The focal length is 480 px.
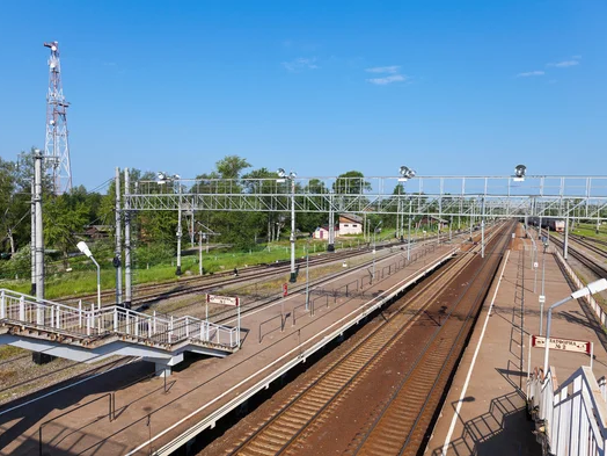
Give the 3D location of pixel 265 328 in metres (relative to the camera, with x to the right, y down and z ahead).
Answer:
(-1.68, 4.50, 21.33)

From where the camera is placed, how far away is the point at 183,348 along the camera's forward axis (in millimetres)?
15504

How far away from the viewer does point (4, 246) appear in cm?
5020

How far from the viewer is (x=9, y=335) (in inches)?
418

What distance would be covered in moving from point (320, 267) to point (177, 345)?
30156mm

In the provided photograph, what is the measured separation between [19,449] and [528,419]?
13.0 meters

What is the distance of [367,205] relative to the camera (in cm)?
3356

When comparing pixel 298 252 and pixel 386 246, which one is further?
pixel 386 246

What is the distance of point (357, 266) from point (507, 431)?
1287 inches

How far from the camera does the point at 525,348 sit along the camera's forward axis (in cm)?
2029

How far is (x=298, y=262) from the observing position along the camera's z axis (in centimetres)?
4884

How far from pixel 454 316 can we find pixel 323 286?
9340mm

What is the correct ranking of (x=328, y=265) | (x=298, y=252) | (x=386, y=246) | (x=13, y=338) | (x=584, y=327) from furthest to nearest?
(x=386, y=246) > (x=298, y=252) > (x=328, y=265) > (x=584, y=327) > (x=13, y=338)

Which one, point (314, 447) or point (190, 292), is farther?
point (190, 292)

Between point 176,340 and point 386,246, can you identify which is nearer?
point 176,340

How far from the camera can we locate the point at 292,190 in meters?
33.8

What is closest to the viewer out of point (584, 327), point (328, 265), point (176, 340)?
point (176, 340)

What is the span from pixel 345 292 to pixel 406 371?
41.0ft

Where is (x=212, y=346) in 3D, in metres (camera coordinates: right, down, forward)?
(-3.21, 4.17, 16.85)

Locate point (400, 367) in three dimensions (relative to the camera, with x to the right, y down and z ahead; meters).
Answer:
(3.78, 5.45, 18.83)

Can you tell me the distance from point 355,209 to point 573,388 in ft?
92.1

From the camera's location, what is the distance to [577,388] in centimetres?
779

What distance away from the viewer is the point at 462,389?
50.9 feet
